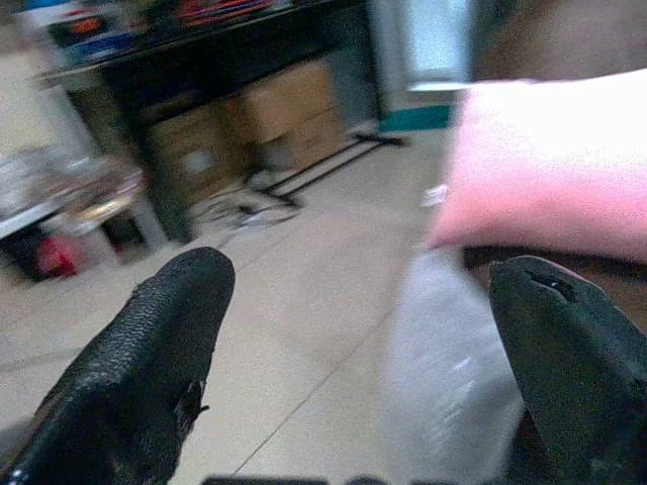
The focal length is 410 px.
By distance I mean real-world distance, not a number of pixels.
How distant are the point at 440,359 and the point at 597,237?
22.9 centimetres

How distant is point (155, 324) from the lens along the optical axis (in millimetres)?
65

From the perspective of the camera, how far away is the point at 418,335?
0.554m

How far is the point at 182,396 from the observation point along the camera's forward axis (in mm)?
72

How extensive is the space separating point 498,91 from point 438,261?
0.275 m

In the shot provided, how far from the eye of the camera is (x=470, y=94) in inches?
26.09

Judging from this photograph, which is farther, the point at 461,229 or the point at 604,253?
the point at 461,229

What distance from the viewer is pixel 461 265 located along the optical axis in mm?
656

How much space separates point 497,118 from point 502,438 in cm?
42.2

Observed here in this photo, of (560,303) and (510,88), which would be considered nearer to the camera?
(560,303)

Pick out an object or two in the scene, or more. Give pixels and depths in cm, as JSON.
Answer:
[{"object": "grey pillow", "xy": [444, 354], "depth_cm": 50.5}]

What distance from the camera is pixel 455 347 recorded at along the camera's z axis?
1.615 feet

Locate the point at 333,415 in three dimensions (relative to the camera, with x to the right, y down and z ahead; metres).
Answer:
(0.008, 0.370, 0.871)

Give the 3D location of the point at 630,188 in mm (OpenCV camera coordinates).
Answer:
(323, -58, 439)

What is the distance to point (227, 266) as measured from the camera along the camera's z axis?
0.338 feet

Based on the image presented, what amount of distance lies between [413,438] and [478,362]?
0.562 ft

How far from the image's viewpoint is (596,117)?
0.487 meters

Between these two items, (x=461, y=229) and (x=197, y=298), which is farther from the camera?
(x=461, y=229)
